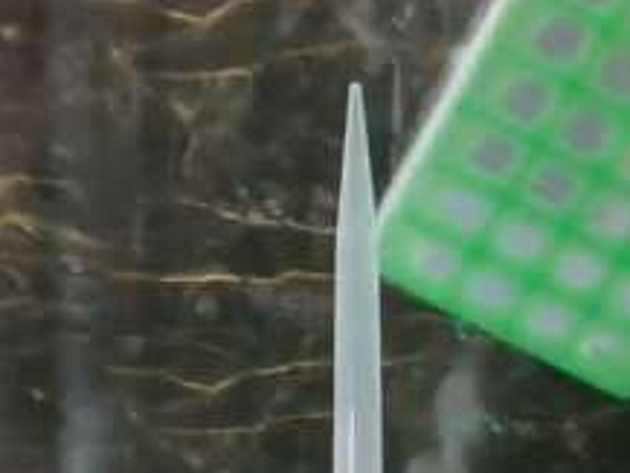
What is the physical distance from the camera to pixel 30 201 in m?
0.508

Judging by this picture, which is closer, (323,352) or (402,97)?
(402,97)

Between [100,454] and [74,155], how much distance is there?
0.128 m

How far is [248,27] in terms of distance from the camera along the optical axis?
1.546ft

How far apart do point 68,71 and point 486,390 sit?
0.198 meters

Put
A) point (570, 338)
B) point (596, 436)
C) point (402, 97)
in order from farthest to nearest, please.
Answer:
1. point (596, 436)
2. point (402, 97)
3. point (570, 338)

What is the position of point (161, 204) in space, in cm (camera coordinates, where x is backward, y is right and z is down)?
(-50.0, -5.8, -1.2)

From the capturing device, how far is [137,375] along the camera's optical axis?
527 millimetres

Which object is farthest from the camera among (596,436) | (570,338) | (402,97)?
(596,436)

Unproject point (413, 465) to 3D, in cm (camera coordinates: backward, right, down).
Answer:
(-52.2, 4.0, 9.2)

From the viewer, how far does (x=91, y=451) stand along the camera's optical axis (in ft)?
1.778

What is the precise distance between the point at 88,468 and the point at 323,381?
0.109 m

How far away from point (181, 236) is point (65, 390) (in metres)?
0.086

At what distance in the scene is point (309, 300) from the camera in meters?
0.504

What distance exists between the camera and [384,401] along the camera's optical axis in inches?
20.27

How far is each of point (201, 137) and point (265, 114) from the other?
2.6cm

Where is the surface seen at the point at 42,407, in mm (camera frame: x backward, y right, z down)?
(-538, -111, 70)

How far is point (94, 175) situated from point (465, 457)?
0.182 metres

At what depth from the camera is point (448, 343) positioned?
1.646ft

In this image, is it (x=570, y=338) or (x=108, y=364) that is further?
(x=108, y=364)

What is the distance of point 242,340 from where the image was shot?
0.514 meters

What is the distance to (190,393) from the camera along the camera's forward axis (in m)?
0.526
